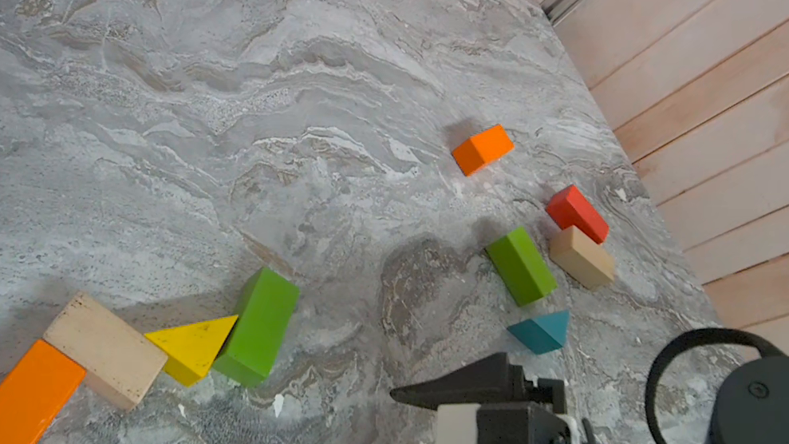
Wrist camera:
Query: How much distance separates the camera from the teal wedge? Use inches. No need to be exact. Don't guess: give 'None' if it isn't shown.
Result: Maybe 18 inches.
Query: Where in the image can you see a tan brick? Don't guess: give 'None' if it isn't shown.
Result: [104, 350]
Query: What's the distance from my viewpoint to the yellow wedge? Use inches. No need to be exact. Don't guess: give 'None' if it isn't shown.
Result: I'd estimate 12 inches.
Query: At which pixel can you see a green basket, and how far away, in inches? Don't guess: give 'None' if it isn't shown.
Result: None
